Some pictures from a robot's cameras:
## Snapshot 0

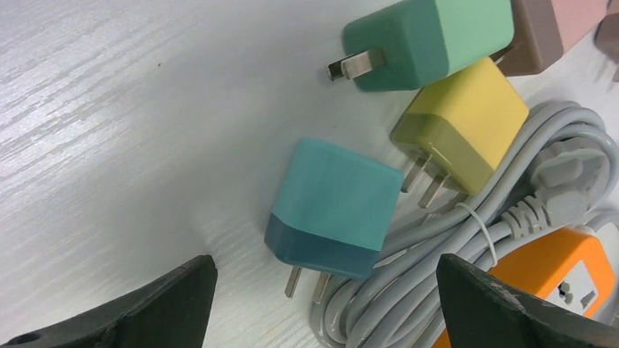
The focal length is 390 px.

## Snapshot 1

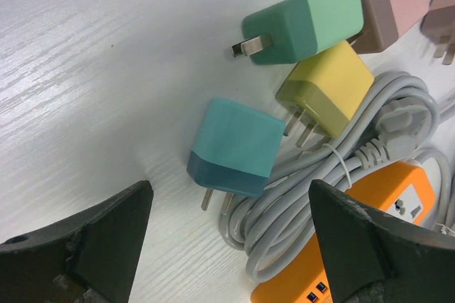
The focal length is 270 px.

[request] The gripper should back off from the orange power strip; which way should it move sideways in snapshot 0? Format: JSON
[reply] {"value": "left"}
